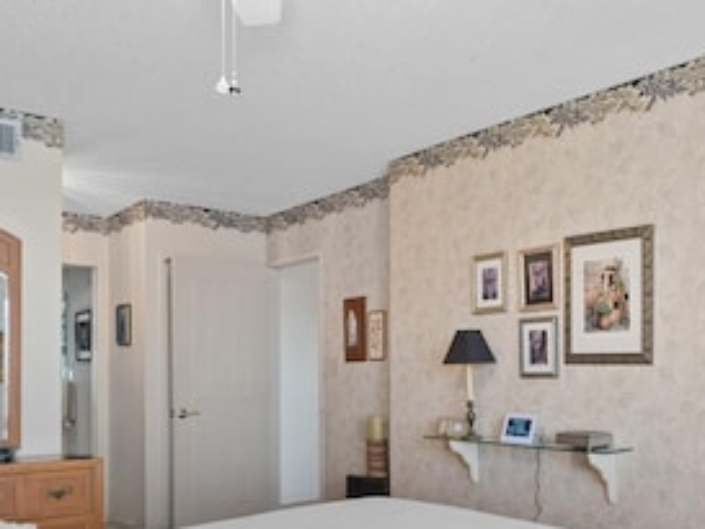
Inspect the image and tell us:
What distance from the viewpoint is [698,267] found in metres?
2.82

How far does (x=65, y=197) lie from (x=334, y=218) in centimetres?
194

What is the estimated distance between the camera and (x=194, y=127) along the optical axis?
4324mm

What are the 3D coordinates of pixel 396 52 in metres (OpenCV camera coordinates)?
(0.21, -0.84, 3.14)

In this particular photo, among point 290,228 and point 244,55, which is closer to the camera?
point 244,55

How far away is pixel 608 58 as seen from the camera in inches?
118

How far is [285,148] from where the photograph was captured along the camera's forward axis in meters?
4.58

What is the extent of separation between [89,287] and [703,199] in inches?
211

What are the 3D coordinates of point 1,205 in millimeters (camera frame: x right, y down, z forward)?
(-1611, -244, 4117)

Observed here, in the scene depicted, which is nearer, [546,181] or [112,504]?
[546,181]

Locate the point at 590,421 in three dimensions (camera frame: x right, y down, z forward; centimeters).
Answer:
(112, 74, 323)

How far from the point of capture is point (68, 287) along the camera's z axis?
7.04m

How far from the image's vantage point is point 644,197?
10.1 ft

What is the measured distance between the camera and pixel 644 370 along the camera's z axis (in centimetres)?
300

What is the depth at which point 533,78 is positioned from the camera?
10.8 feet

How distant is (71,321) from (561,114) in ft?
16.4

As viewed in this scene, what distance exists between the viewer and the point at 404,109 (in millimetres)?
3796

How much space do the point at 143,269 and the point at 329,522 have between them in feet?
13.0

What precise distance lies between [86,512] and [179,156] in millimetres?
2179

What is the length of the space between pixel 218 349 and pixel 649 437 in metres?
3.80

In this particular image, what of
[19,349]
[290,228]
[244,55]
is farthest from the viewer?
[290,228]

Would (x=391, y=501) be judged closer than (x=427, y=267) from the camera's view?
Yes

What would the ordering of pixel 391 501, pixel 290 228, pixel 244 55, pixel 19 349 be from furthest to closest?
pixel 290 228, pixel 19 349, pixel 244 55, pixel 391 501
